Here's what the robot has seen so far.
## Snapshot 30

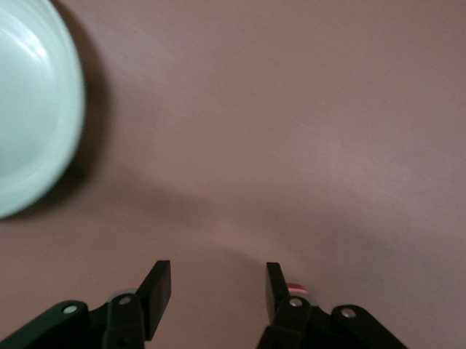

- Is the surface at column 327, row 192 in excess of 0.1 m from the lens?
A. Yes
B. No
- A
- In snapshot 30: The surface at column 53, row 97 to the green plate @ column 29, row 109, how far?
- 0.022 m.
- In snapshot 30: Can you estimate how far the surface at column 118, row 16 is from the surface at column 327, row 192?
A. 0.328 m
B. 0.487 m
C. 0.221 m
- C
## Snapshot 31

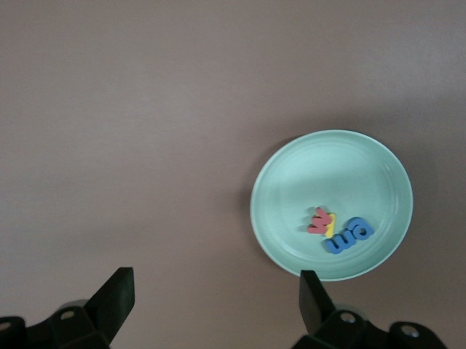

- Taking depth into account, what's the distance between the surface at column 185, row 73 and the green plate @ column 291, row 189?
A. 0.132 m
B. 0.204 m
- B
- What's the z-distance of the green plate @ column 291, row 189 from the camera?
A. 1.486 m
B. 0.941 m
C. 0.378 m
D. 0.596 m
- C
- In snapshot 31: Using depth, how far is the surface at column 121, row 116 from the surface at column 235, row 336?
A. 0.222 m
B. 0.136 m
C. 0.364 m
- C
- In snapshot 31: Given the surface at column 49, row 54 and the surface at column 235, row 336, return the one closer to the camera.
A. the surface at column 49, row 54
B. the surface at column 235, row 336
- A
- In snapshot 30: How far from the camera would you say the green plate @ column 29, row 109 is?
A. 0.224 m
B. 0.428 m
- A
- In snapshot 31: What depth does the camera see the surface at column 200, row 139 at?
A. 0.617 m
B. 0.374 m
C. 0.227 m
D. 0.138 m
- B
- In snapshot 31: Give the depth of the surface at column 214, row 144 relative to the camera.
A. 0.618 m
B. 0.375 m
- B
